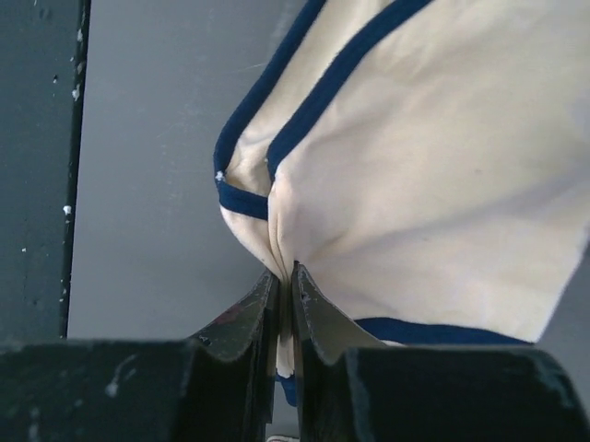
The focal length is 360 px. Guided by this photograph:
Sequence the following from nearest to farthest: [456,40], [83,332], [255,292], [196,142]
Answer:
[255,292]
[456,40]
[196,142]
[83,332]

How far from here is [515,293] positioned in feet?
0.561

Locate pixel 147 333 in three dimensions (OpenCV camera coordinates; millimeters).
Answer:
(-80, 60, 195)

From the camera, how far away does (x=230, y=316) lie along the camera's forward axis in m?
0.091

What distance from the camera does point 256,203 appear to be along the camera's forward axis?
0.139 metres

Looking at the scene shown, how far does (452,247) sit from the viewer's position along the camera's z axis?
0.527 feet

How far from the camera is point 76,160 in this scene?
16.0 centimetres

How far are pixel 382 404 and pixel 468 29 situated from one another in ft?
0.475

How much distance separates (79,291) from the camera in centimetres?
18.6

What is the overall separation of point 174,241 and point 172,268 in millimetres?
15

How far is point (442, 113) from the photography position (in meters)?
0.143

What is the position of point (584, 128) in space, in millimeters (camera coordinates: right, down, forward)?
(114, -38, 140)

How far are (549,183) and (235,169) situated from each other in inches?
5.14

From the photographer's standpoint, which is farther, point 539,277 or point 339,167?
point 539,277

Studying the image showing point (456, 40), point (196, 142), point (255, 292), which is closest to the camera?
point (255, 292)

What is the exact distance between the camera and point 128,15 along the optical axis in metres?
0.139

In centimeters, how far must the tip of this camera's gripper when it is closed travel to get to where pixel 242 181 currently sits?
4.1

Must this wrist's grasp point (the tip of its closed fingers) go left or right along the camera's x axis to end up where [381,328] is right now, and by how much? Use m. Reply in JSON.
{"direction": "right", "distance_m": 0.044}

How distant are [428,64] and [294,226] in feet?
0.262

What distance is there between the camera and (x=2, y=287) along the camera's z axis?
18.3cm

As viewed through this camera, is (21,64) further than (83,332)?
No

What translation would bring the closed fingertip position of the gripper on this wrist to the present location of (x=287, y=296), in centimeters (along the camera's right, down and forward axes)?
(0.1, 0.5, -2.1)

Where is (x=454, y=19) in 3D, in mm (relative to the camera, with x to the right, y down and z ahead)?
(59, -75, 131)

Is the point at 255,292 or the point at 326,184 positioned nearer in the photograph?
the point at 255,292

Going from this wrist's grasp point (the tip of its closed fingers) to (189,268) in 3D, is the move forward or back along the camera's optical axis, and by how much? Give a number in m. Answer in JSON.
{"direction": "forward", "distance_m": 0.030}

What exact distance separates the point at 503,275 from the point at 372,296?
0.063 m
